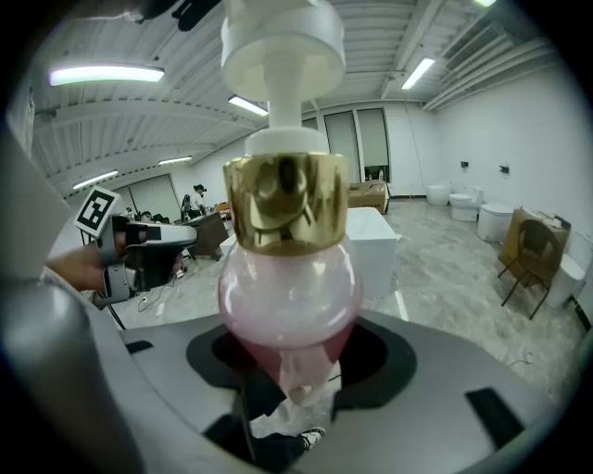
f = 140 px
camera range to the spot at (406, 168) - 317 cm
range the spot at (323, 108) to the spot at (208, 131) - 353 cm
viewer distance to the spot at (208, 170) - 521 cm
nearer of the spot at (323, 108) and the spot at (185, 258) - The spot at (185, 258)
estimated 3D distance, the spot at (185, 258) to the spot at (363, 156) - 531 cm
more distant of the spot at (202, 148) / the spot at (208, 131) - The spot at (202, 148)
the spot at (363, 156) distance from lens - 355 cm
